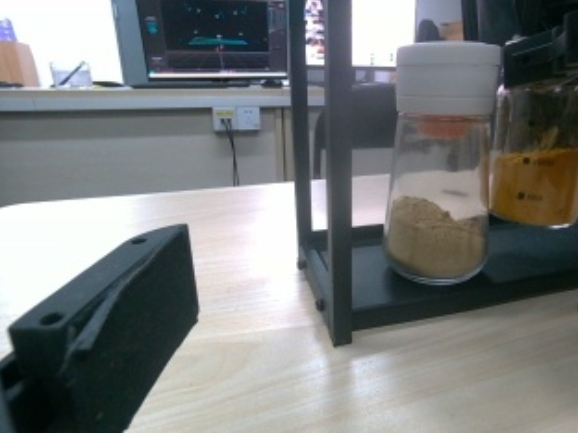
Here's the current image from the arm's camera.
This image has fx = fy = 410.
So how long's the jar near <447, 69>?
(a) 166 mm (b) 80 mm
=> a
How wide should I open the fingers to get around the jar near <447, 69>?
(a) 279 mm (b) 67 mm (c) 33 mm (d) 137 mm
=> b
